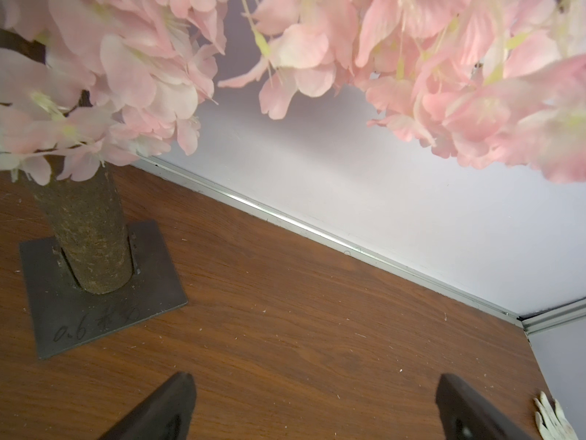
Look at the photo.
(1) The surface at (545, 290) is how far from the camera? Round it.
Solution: 51 centimeters.
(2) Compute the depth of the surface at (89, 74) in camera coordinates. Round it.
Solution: 12 centimeters.
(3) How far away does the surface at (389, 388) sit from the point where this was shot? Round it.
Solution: 37 centimeters.
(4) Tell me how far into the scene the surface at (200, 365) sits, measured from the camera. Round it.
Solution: 31 centimeters.
